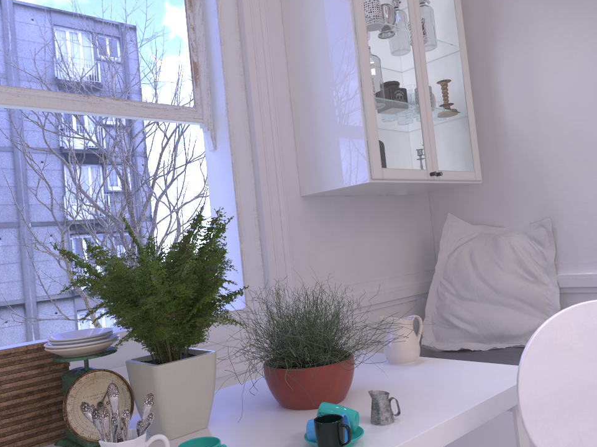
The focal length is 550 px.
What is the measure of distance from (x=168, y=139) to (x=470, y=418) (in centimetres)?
269

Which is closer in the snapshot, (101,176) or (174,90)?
(174,90)

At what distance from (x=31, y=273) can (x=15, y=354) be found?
12.5 feet

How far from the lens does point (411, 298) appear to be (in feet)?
9.09

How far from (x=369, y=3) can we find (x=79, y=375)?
1695 mm

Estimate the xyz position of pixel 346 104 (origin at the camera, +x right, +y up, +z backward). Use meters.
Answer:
(0.19, 0.46, -2.13)

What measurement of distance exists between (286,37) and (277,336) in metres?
1.47

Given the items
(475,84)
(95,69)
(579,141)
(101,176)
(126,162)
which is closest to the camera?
(95,69)

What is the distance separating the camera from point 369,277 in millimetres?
2589

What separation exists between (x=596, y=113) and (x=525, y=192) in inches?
17.9

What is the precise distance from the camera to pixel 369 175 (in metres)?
2.06

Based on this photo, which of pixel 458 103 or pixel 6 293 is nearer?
pixel 458 103

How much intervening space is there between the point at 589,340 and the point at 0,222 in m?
4.65

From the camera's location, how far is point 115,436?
88cm

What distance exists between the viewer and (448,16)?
100 inches

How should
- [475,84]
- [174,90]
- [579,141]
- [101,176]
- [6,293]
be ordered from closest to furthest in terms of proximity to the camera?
[174,90]
[579,141]
[475,84]
[6,293]
[101,176]

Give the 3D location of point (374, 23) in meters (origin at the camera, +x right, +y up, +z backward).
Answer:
(0.30, 0.79, -2.17)

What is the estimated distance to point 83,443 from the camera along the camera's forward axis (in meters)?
1.22

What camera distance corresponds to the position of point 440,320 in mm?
2615

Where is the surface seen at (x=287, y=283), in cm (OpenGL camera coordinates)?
(-5, -24, -224)

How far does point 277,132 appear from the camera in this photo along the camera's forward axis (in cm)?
227

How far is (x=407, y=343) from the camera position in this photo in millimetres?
1713

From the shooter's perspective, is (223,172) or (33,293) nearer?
(223,172)
